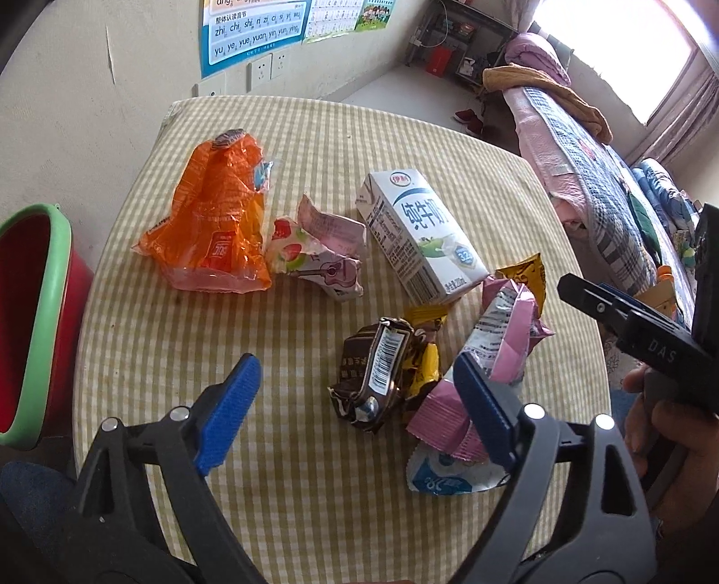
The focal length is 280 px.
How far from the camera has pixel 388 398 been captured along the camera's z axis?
127 mm

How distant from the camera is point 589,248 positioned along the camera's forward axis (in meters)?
0.36

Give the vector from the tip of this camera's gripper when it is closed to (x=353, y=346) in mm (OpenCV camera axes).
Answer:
(-2, 2, 21)

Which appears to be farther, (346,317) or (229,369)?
(346,317)

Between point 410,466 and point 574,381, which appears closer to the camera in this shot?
point 410,466

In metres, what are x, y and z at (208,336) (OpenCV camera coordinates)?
(-0.096, 0.035, 0.157)

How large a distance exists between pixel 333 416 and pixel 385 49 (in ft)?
5.93

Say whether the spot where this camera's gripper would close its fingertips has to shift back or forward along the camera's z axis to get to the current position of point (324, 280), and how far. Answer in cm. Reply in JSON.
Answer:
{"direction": "forward", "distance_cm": 3.6}

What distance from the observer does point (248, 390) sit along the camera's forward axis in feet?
0.30

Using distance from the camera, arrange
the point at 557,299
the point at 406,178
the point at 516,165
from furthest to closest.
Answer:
the point at 516,165 → the point at 557,299 → the point at 406,178

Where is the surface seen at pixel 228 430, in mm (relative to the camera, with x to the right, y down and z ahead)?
(-42, 48, 72)

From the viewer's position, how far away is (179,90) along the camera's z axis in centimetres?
35.2

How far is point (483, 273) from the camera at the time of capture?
0.19m

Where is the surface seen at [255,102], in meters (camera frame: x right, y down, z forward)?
(-0.129, -0.224, 0.276)

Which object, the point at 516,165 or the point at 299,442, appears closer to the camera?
the point at 299,442

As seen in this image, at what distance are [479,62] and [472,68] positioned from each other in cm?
9.3

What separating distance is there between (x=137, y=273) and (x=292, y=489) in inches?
7.23

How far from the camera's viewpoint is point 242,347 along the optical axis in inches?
6.30

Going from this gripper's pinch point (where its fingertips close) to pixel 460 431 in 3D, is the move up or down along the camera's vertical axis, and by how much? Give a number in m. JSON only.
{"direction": "down", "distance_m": 0.046}

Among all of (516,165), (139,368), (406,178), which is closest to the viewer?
(139,368)

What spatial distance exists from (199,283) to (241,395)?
0.303 ft

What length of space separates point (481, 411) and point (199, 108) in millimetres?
392

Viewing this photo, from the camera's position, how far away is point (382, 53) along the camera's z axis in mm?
1197

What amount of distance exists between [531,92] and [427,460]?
1.33 meters

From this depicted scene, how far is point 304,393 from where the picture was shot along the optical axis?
0.517 feet

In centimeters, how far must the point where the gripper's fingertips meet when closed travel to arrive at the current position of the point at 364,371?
1.0

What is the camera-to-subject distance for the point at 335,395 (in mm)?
142
